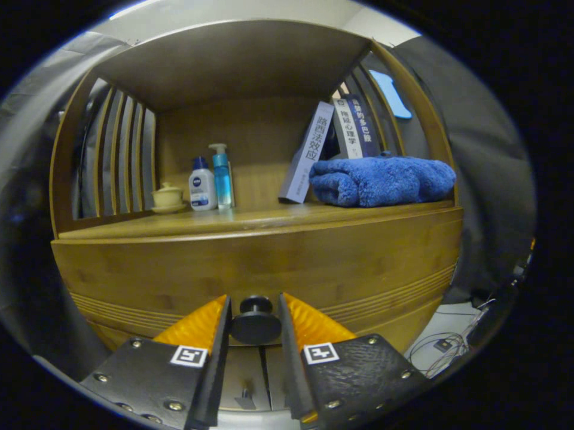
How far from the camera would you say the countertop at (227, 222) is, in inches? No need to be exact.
6 inches
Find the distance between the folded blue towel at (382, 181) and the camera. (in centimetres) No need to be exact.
17 centimetres
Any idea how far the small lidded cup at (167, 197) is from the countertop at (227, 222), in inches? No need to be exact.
12 inches
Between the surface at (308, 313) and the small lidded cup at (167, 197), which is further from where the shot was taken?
the small lidded cup at (167, 197)
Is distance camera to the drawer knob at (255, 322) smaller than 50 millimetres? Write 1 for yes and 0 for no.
0
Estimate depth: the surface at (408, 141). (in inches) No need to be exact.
25 inches
